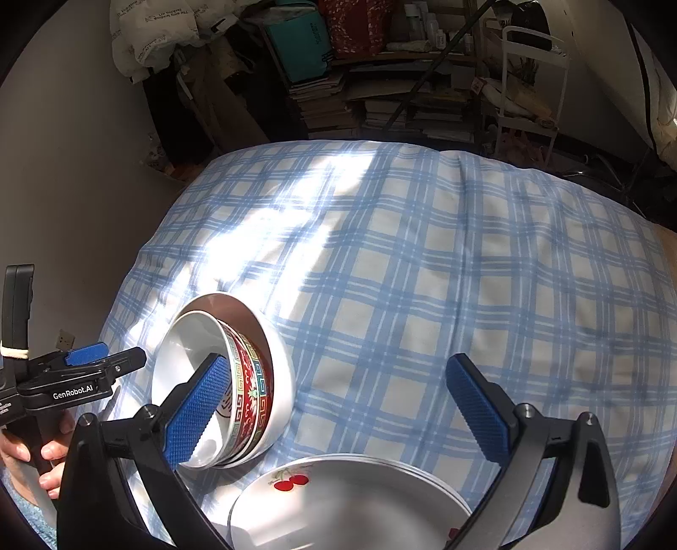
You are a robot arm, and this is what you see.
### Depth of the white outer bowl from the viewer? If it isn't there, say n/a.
0.155 m.

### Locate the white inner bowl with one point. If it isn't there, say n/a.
(186, 360)

